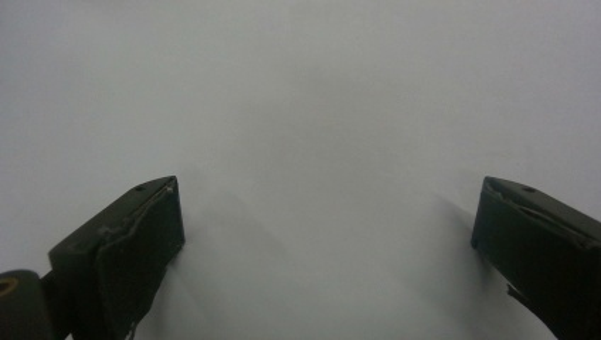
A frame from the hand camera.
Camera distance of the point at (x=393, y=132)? 11.8 cm
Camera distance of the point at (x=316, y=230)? 10.2 cm
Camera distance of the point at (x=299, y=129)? 11.9 cm
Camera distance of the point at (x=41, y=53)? 14.0 cm
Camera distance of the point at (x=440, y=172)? 11.0 cm
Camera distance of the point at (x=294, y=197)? 10.7 cm
